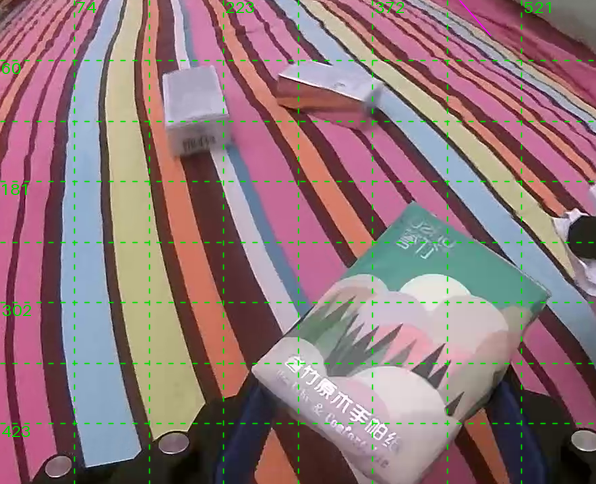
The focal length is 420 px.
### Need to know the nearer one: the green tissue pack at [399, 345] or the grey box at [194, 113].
the green tissue pack

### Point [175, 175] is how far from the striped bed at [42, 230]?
10.6 centimetres

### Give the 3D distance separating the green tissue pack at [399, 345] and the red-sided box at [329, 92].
27.2 centimetres

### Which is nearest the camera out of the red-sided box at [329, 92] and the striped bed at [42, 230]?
the striped bed

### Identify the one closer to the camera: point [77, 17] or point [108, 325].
point [108, 325]

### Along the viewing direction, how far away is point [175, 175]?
28.8 centimetres

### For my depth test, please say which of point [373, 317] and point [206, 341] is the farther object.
point [206, 341]

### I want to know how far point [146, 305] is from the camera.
21.7 centimetres

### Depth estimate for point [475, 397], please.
8.2 centimetres

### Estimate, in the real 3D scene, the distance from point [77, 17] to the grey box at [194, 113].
50.3 centimetres

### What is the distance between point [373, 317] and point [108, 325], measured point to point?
16.8 centimetres

